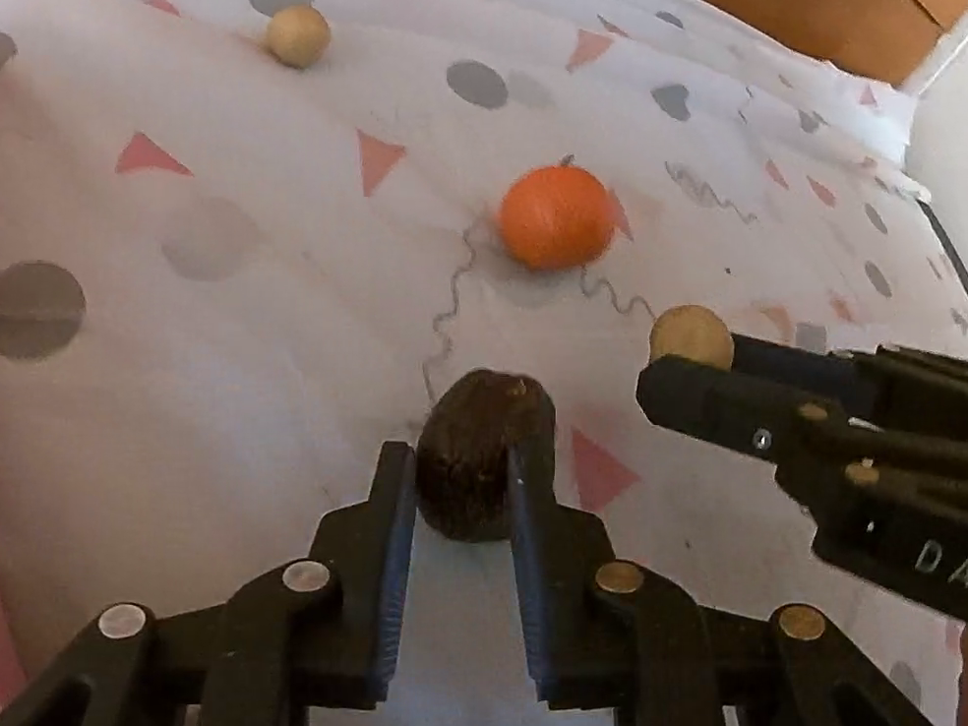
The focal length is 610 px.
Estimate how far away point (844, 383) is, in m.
0.143
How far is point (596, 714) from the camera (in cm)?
12.6
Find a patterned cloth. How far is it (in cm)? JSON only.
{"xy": [267, 304], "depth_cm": 16.0}
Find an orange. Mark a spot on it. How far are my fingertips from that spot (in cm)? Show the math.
Where the fingertips would meet: pixel (455, 456), depth ≈ 13.1 cm
Orange: pixel (554, 217), depth ≈ 19.8 cm
Forward = object depth − fingertip depth = 19.8 − 13.1 = 6.7 cm
Right of the fingertips ≈ 3.3 cm
Down from the fingertips ≈ -6.2 cm
Straight-line distance = √(forward² + right² + down²) = √(6.7² + 3.3² + (-6.2)²) = 9.7 cm
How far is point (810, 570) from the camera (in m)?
0.180
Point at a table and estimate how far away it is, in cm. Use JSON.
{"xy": [227, 245], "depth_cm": 16.5}
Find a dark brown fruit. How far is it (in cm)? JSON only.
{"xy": [485, 461], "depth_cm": 12.2}
